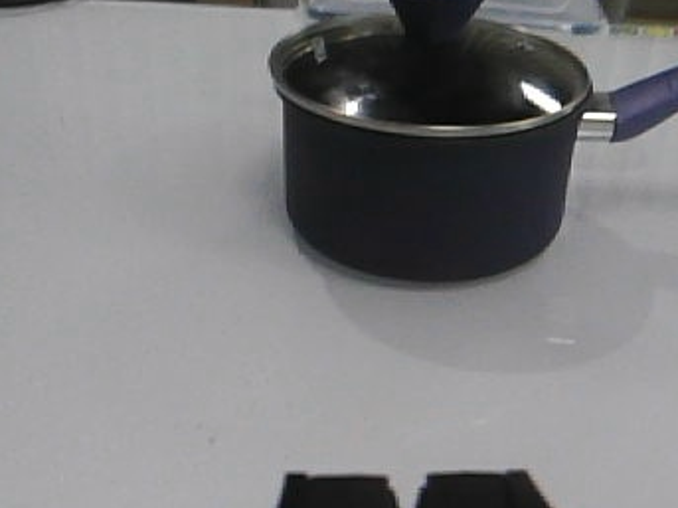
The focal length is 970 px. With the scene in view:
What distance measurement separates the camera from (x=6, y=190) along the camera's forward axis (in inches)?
23.27

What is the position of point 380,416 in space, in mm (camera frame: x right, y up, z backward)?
(18, -70, -420)

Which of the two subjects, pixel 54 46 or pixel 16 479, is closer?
pixel 16 479

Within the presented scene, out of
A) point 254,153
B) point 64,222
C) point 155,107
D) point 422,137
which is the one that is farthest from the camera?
point 155,107

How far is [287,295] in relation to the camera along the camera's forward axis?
499 millimetres

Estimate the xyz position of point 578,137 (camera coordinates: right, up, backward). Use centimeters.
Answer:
(13.1, 6.4, -52.9)

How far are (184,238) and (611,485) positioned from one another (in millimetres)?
275

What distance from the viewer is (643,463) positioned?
0.395m

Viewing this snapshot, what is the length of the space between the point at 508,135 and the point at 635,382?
130 millimetres

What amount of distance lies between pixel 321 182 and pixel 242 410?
0.444ft

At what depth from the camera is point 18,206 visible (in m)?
0.575

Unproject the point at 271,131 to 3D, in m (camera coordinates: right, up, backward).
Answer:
(-0.046, 0.084, -0.675)

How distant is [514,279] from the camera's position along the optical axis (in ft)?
1.688

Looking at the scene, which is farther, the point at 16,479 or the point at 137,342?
the point at 137,342

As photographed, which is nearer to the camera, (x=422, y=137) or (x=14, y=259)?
(x=422, y=137)

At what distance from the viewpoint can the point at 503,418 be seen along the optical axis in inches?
16.50

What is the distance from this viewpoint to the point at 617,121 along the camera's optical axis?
52.0 cm

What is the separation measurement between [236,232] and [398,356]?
0.143 meters

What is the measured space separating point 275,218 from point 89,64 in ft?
0.930

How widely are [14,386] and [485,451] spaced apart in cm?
20.6

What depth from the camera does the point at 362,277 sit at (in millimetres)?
514

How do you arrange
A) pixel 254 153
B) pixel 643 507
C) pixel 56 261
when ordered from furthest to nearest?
pixel 254 153 → pixel 56 261 → pixel 643 507

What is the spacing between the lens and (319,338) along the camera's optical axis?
0.467 metres
